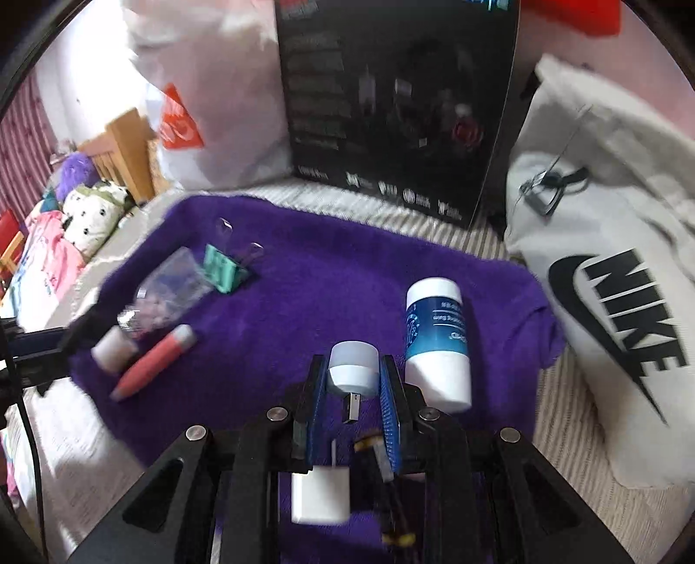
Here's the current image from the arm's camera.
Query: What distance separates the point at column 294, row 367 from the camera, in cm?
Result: roughly 16.0 cm
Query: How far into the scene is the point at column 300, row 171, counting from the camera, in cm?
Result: roughly 28.8 cm
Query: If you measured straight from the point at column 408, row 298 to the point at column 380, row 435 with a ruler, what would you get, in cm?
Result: roughly 8.3 cm
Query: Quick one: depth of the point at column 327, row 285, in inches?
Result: roughly 7.7 in
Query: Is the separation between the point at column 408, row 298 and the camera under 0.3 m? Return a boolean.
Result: true
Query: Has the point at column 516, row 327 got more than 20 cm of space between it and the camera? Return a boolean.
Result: false
